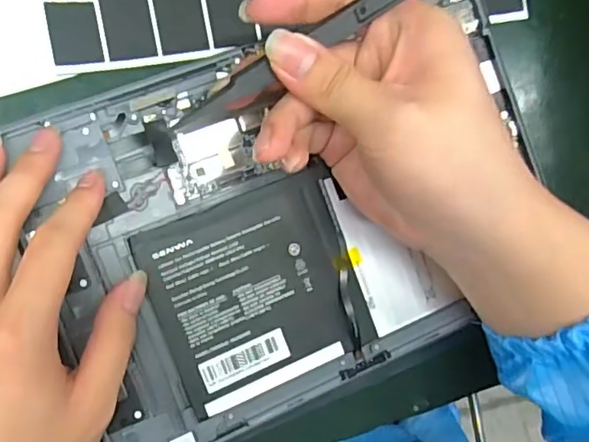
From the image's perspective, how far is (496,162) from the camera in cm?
23.3

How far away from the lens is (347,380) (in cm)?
27.9

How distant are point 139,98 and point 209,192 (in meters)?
0.053

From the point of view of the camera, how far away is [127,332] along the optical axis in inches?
8.91

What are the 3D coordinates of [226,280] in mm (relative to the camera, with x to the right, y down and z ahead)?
(-33, 28, 257)

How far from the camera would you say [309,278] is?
0.898 feet

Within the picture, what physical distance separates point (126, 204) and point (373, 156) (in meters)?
0.107

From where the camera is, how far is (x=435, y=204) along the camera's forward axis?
0.747 feet

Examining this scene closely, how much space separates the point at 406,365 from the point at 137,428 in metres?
0.137

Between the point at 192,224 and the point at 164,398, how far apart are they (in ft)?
0.266

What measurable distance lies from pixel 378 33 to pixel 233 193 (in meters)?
0.091

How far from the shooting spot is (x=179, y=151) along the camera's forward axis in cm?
25.3

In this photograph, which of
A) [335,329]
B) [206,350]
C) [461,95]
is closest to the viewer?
[461,95]

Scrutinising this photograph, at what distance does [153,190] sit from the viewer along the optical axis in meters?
0.248

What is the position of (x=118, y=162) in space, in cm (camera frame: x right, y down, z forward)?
(-8.0, -2.6, 24.2)

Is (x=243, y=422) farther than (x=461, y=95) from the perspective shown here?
Yes

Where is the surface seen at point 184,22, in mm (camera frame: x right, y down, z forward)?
(-58, -100, 282)

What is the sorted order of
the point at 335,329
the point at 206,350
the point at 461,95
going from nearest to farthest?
the point at 461,95 → the point at 206,350 → the point at 335,329

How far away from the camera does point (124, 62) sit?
27.0 cm

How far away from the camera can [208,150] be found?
25.8 cm

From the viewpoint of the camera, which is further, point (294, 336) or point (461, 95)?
point (294, 336)

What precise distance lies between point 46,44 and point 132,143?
67mm
